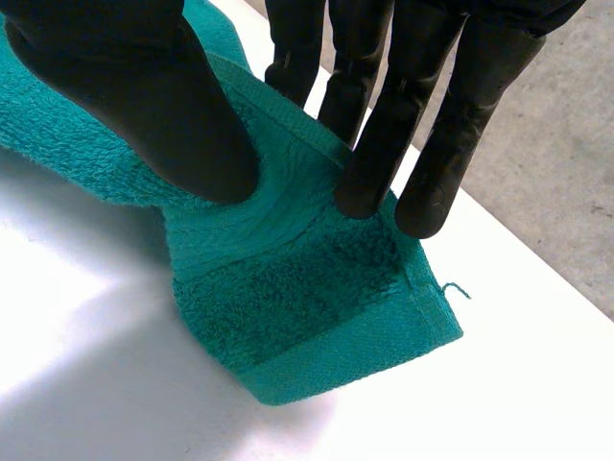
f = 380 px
sensor-to-point at (535,64) distance:
54.9 centimetres
range the point at (486,133) to the point at (604,295):
31.0 centimetres
measured depth of the point at (534,107):
56.4 centimetres
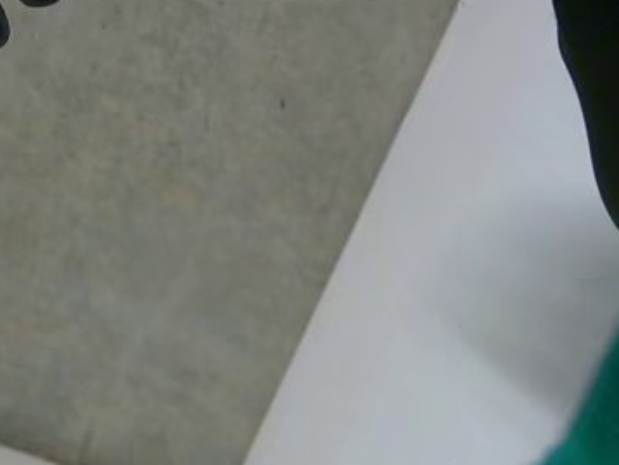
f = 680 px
sensor-to-point at (178,301) distance:
57.8 centimetres
range the point at (376,66) to the point at (178,301):
26.1 centimetres
measured depth of the point at (287,318):
60.0 centimetres
